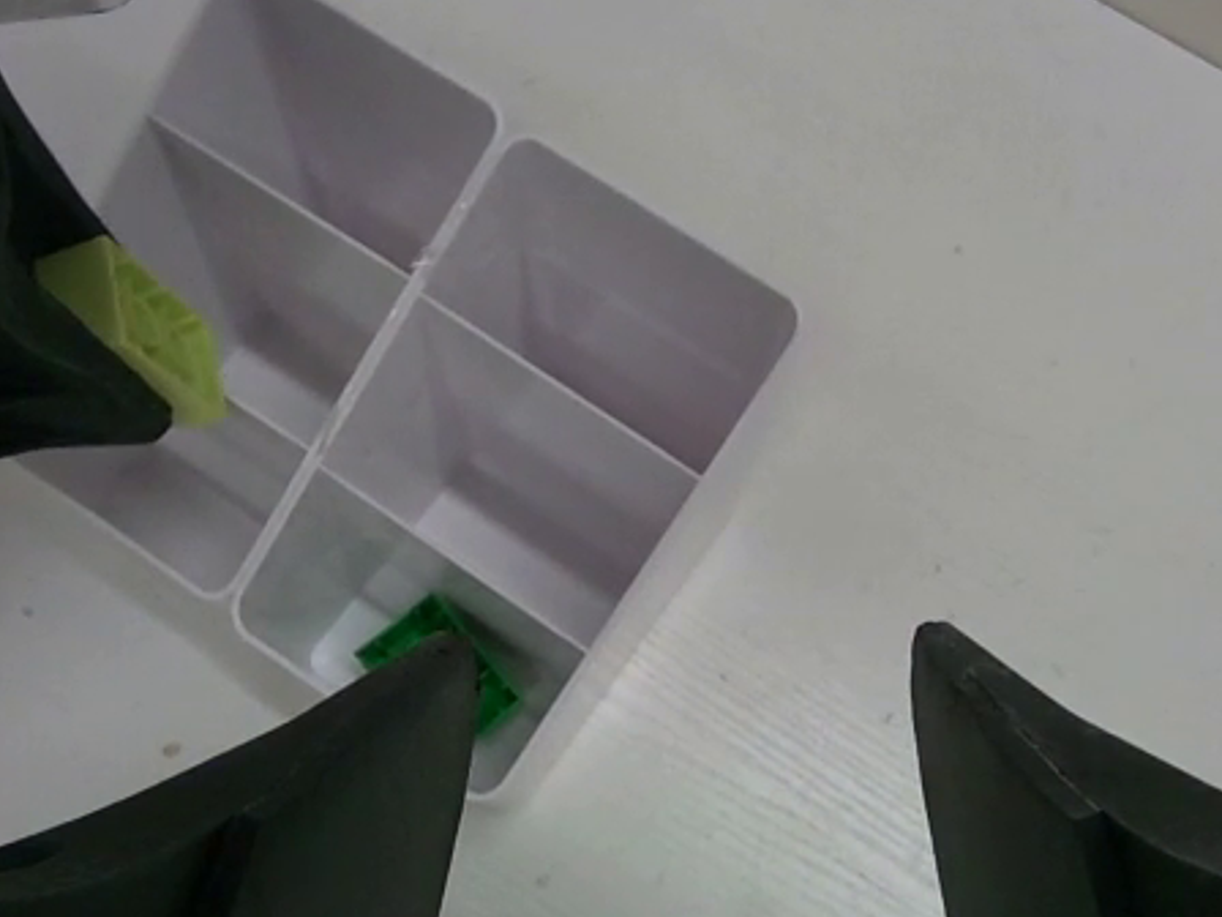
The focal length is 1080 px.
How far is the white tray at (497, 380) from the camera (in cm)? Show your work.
True size ≈ 15.6 cm
Edge pixels: (233, 616), (539, 145)
Apparent size = √((539 - 233)² + (616 - 145)²) = 562 px
Distance = focal length × true size / apparent size = 1080 × 15.6 / 562 = 30.0 cm
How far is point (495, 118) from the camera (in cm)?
28.9
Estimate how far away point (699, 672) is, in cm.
37.9
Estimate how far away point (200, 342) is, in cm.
29.6
